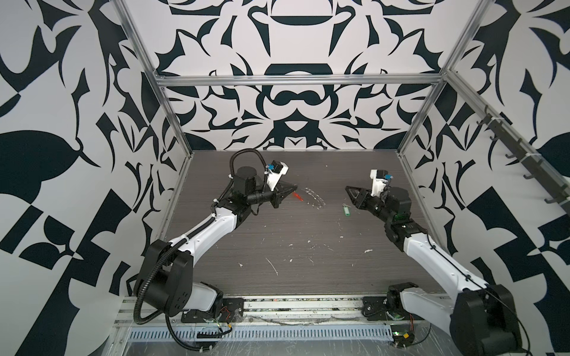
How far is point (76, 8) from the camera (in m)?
0.613
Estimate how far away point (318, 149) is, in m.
1.285
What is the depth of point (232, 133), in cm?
120.1
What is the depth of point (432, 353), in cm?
68.2
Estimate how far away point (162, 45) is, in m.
0.864
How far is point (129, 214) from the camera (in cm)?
82.4
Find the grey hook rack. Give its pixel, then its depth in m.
(501, 133), 0.661 m
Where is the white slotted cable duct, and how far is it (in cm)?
(259, 333), 71.5 cm
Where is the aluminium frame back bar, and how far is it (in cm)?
(158, 80), 94.6 cm
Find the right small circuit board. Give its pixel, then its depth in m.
(403, 335), 0.716 m
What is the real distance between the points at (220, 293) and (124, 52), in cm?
89.0
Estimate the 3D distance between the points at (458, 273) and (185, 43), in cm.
109.4
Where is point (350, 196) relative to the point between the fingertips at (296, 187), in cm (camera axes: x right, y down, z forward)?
19.0, 3.1, -0.1
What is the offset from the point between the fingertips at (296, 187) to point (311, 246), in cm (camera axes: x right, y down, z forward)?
6.7, 24.4, 11.0
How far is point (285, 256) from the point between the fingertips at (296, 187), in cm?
28.9
